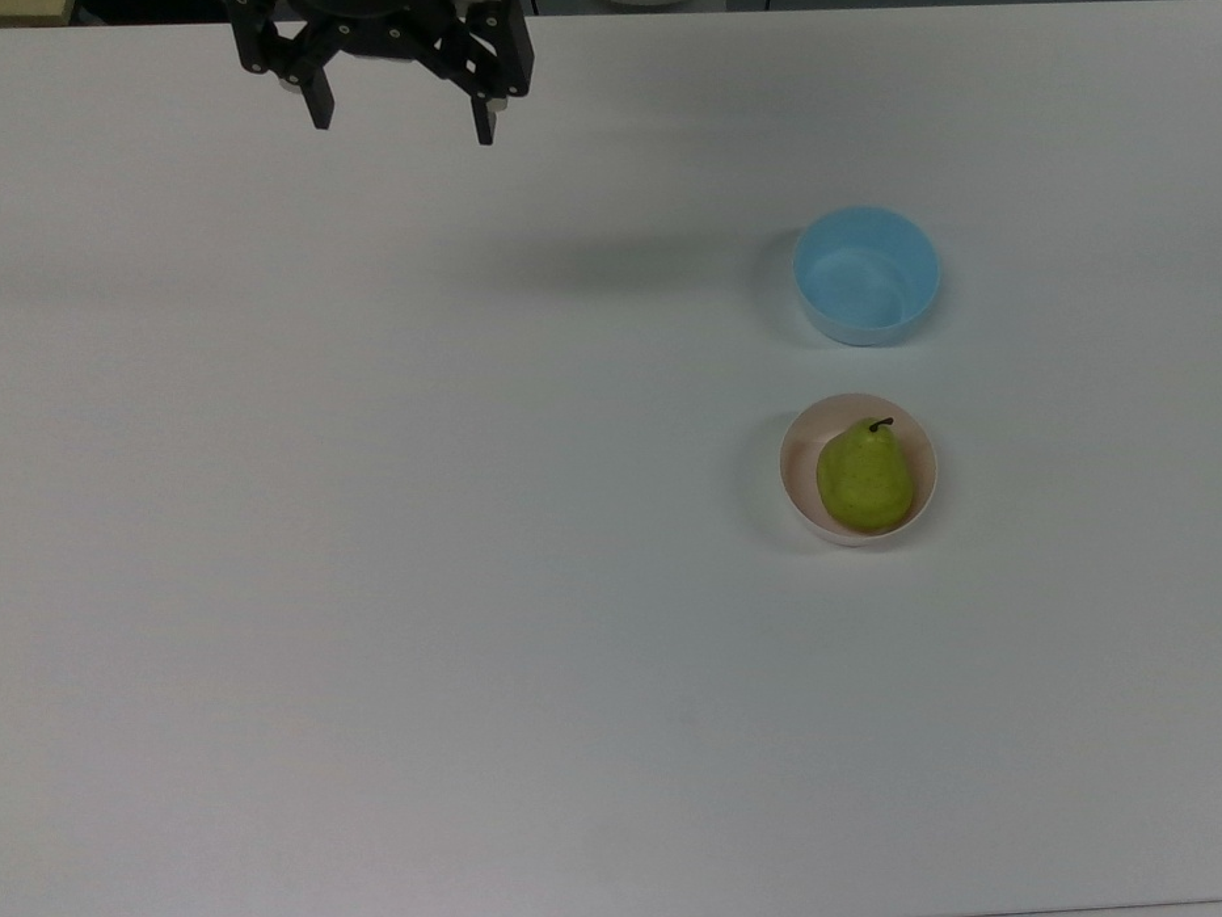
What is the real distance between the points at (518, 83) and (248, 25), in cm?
13.8
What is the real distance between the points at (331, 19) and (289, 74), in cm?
5.5
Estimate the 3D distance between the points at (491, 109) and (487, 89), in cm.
2.2
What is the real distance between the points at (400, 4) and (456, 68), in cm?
5.8
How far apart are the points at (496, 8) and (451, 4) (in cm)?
2.4
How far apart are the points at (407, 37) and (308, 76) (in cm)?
8.2
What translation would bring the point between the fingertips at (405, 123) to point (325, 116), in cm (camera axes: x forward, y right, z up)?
-0.8, -4.4, 0.2
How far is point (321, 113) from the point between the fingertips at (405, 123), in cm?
4.6
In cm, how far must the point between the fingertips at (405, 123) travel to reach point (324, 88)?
4.7
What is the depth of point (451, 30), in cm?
62.7
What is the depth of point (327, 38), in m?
0.600
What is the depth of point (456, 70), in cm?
61.7
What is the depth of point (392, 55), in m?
0.617
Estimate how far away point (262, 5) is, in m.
0.595
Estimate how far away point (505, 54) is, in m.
0.609
